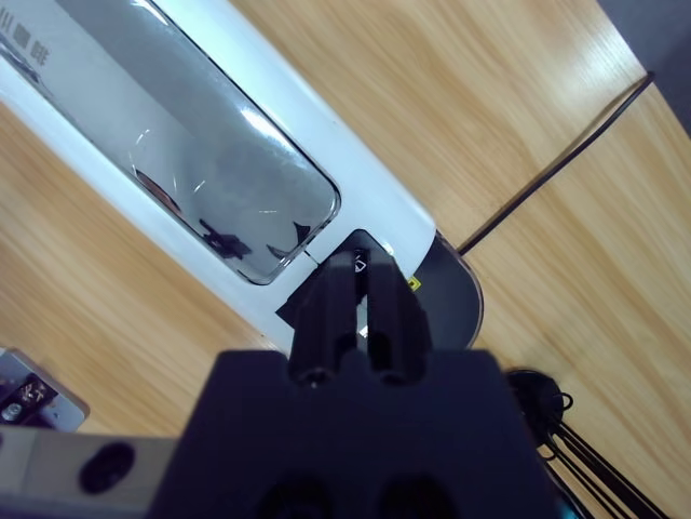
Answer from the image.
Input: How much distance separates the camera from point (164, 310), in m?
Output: 0.340 metres.
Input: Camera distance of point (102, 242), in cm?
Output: 32.3 centimetres.
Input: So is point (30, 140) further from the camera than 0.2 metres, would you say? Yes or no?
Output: Yes.
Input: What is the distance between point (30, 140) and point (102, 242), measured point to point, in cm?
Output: 11.7 centimetres.
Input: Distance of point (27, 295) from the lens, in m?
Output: 0.326 metres.
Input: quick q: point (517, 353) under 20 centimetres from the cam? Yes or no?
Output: No.
